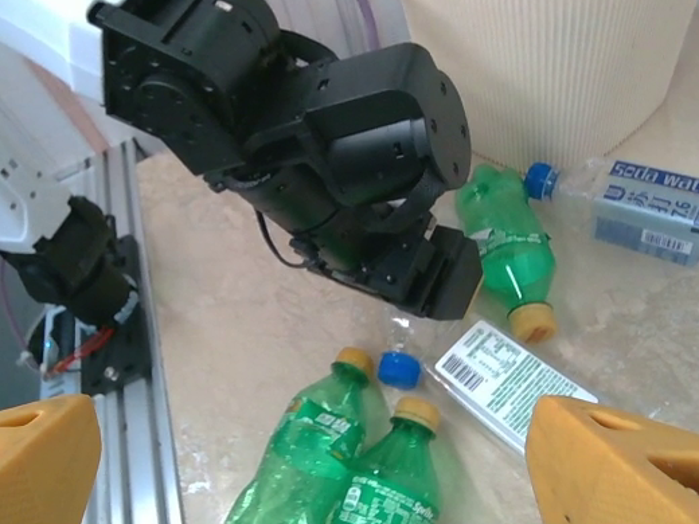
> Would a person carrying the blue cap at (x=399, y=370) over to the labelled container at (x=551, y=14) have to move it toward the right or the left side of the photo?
right
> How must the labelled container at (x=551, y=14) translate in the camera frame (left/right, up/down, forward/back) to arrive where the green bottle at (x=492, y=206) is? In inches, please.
left: 0.8; down: 5.3; forward: 2.5
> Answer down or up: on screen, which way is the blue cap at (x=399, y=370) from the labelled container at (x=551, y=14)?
down
